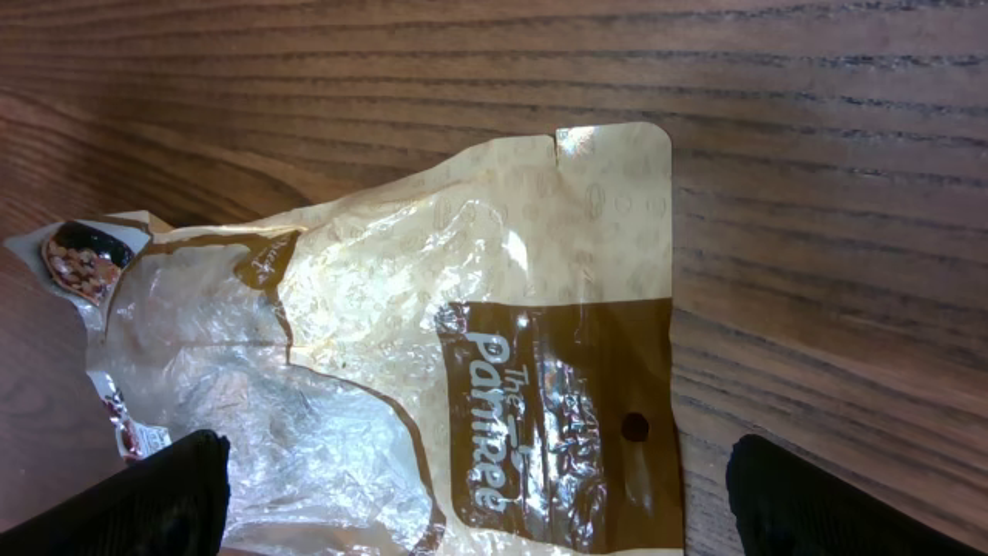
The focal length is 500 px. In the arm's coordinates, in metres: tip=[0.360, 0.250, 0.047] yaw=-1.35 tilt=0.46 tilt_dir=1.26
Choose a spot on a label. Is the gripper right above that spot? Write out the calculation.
Label: pixel (564, 448)
Going straight down, the gripper lands at: (551, 380)
Gap right in the image ≈ 0.004 m
Gap up in the image ≈ -0.019 m
Image right, in the arm's axes = (cos(yaw), sin(yaw)) = (cos(-1.35), sin(-1.35)) = (0.219, -0.976)
Image up, in the arm's axes = (-sin(yaw), cos(yaw)) = (0.976, 0.219)
Move = gap right · image right + gap up · image up = 0.004 · (0.219, -0.976) + (-0.019) · (0.976, 0.219) = (-0.018, -0.008) m
Goal = tip + move = (0.360, 0.250) + (-0.018, -0.008) = (0.342, 0.242) m
Distance to move = √((-0.018)² + (-0.008)²) = 0.01970 m
Lined up (within 0.02 m)? 0.01970 < 0.02, so yes
